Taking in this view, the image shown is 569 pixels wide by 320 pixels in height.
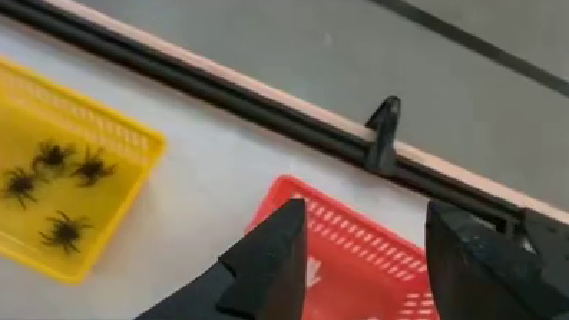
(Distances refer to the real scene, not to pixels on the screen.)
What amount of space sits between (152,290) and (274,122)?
0.165 m

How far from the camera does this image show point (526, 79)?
5.246 feet

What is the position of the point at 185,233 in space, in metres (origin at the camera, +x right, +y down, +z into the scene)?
(-0.075, 0.056, 0.373)

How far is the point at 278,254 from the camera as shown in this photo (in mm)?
78

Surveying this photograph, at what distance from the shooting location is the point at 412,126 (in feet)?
4.676

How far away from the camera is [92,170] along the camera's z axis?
0.375 m

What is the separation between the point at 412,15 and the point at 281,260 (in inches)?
66.97

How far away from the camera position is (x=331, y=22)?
154.6 cm

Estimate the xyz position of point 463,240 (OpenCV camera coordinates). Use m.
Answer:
(0.033, 0.015, 0.083)

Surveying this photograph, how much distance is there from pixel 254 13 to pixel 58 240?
1.263 meters

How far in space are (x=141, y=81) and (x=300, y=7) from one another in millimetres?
1224

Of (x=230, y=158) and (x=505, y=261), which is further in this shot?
(x=230, y=158)

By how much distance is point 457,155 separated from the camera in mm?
1412

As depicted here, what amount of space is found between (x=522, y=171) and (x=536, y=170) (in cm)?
5.9

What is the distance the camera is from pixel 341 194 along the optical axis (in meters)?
0.409

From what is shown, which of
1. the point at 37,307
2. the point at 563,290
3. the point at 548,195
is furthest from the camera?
the point at 548,195

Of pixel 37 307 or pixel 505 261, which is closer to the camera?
pixel 505 261

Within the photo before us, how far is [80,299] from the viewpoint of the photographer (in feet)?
1.127

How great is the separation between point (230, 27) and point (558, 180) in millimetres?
1162

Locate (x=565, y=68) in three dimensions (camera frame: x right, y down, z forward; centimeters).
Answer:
(106.6, -34.8, 165.9)

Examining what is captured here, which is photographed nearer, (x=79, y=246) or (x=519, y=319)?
(x=519, y=319)

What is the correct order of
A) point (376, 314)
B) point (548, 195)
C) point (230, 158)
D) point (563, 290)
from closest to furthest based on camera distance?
point (563, 290), point (376, 314), point (230, 158), point (548, 195)

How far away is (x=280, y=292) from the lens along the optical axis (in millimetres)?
73
